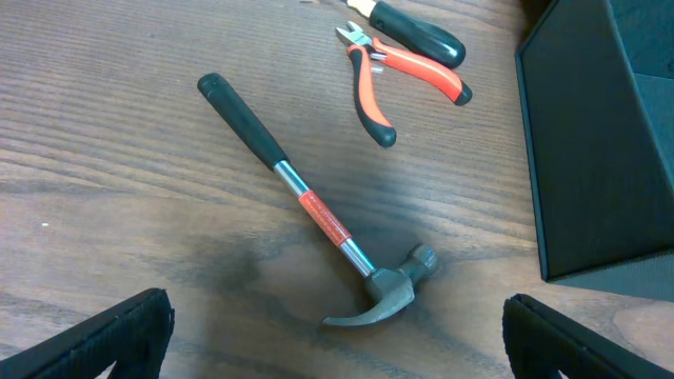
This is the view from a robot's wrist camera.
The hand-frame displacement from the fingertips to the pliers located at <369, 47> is 2.1 cm right, 5.6 cm up and 19.1 cm forward.
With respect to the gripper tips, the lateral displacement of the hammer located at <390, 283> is 2.5 cm right.
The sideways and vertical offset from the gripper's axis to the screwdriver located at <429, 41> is 6.4 cm right and 6.1 cm up.
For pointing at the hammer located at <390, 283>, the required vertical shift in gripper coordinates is down.
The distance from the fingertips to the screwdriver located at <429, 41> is 21.3 cm.
